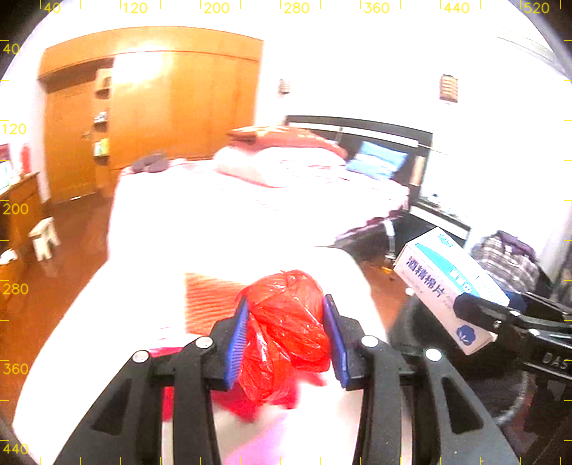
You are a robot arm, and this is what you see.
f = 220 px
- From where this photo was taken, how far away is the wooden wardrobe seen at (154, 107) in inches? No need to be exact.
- Roughly 84 inches.
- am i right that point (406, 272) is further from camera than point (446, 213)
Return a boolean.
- False
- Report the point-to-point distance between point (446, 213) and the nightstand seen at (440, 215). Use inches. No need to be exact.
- Roughly 3 inches.
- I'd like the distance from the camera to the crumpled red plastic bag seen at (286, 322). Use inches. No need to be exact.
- Roughly 4 inches.
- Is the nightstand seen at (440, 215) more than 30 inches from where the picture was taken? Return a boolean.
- True
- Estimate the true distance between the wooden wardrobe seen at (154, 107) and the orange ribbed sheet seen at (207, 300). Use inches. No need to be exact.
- Roughly 125 inches.
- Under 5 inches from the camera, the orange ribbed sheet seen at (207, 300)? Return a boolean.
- False
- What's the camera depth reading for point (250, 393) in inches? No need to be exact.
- Roughly 4 inches.
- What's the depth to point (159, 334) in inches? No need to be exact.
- Roughly 9 inches.
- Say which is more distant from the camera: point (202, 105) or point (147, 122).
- Point (202, 105).
